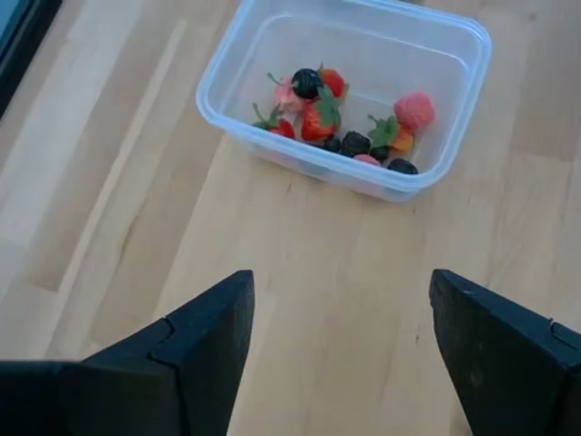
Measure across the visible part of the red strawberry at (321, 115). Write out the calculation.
Physical size ~ 3.0 cm
Opposite edges: (303, 115), (339, 115)
Size in pixels = 339 - 303 = 36 px
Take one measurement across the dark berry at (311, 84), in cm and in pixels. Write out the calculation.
Physical size ~ 2.5 cm
Opposite edges: (292, 84), (322, 84)
Size in pixels = 322 - 292 = 30 px
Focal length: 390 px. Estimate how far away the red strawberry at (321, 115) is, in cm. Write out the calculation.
Depth = focal length * physical size / size in pixels = 390 * 3.0 / 36 = 32.5 cm
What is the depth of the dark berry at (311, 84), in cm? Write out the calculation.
Depth = focal length * physical size / size in pixels = 390 * 2.5 / 30 = 32.5 cm
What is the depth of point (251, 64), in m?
0.303
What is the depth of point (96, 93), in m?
0.387
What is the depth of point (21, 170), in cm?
37.5
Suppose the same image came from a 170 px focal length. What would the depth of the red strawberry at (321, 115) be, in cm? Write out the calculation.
Depth = focal length * physical size / size in pixels = 170 * 3.0 / 36 = 14.2 cm
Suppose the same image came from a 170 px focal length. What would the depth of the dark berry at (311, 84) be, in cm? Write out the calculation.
Depth = focal length * physical size / size in pixels = 170 * 2.5 / 30 = 14.2 cm
